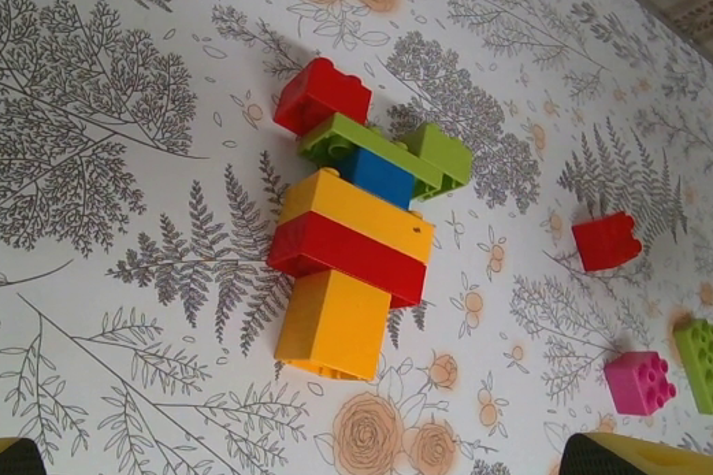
1. A graduated filter darkens the photo progressively toward its bottom edge. Which of the magenta brick seen at (x=639, y=388) or the blue brick seen at (x=363, y=169) gets darkened more?
A: the magenta brick
B: the blue brick
A
2. If the magenta brick seen at (x=639, y=388) were nudged slightly to the left from the camera's view, would the magenta brick seen at (x=639, y=388) and the blue brick seen at (x=363, y=169) end up closer together or further apart?
A: further apart
B: closer together
B
3. If a gradient fades the image to black at its top edge, which of the magenta brick seen at (x=639, y=388) or the red two-by-two brick seen at (x=311, y=244) would be dimmed more?
A: the magenta brick
B: the red two-by-two brick
B
4. Would a person facing the camera see the magenta brick seen at (x=639, y=388) to the right of the blue brick seen at (x=363, y=169)?
A: yes
B: no
B
